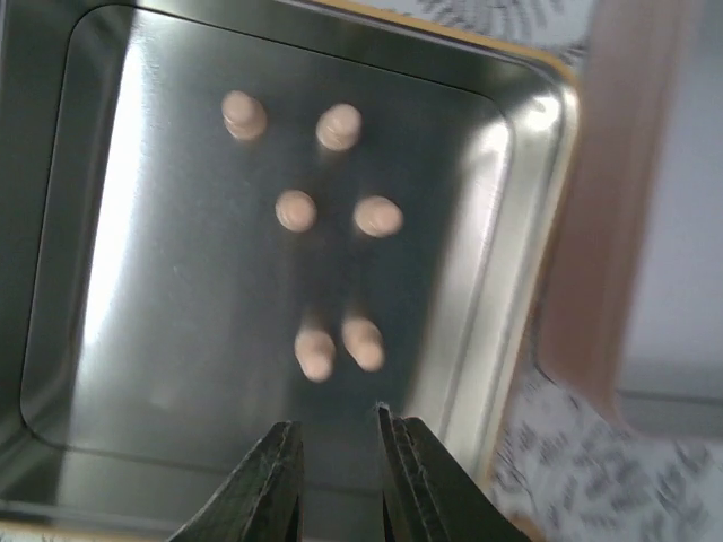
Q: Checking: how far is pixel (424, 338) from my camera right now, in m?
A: It's 0.215 m away.
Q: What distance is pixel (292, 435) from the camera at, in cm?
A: Maybe 8.4 cm.
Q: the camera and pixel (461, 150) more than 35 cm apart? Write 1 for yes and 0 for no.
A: 0
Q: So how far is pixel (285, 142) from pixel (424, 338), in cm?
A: Close to 10.2 cm.
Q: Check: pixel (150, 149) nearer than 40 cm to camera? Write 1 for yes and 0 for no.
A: 1
